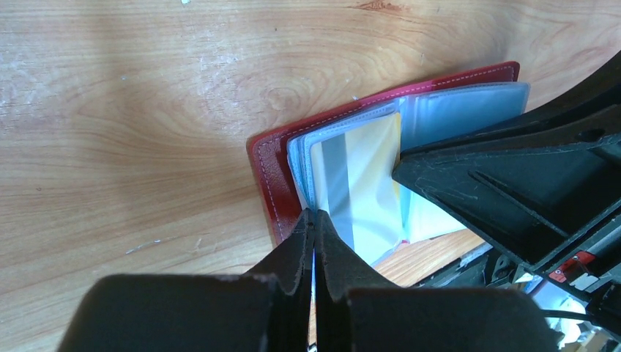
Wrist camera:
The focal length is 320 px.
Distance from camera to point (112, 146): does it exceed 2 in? yes
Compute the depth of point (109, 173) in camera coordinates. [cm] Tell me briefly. From the viewpoint of this photo, point (109, 173) is 10.7 cm away.
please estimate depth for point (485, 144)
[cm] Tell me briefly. The estimated depth of point (485, 144) from the camera is 14.6 cm.
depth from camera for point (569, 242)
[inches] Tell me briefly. Point (569, 242) is at a depth of 5.4 in.
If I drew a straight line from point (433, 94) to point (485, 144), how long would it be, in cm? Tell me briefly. Taking depth into account, point (433, 94) and point (485, 144) are 3.7 cm apart.
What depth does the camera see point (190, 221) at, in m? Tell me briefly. Looking through the camera, point (190, 221) is about 0.130 m away.
